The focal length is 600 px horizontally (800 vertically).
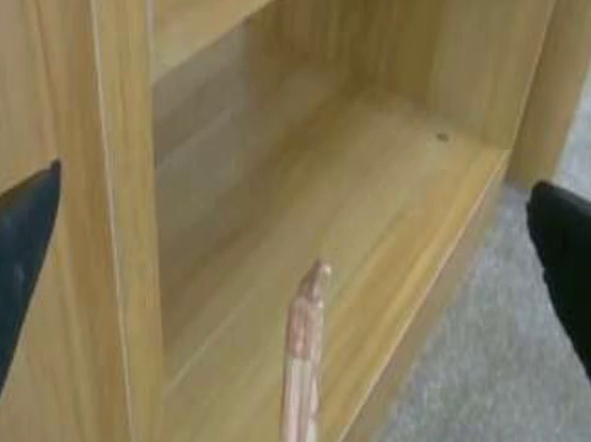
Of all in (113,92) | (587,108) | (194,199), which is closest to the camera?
(113,92)

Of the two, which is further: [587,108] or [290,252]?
[587,108]

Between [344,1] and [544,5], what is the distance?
0.755 ft

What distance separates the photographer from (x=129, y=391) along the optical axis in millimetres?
196

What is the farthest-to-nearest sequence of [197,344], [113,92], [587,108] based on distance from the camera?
[587,108]
[197,344]
[113,92]

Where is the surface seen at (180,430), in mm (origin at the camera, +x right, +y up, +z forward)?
(-95, -128, 484)

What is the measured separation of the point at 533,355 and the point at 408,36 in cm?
30.4

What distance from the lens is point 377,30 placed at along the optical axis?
28.85 inches

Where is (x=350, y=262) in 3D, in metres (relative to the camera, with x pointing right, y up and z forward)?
(0.054, -0.031, 0.617)

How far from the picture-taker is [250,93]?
791 millimetres

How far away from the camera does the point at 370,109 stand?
77.3 centimetres

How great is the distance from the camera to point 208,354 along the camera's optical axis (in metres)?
0.53

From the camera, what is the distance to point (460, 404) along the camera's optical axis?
0.63 metres

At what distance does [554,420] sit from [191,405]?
0.37m

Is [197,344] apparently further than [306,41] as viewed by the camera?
No

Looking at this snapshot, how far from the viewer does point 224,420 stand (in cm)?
49.4

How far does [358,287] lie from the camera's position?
59.6 centimetres

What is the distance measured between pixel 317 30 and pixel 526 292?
1.155 ft

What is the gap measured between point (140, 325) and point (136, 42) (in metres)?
0.08

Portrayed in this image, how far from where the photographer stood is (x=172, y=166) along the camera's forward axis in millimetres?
685

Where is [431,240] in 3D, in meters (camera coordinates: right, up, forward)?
(0.142, -0.015, 0.644)

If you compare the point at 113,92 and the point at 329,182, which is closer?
the point at 113,92

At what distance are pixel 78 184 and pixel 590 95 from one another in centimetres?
101.0
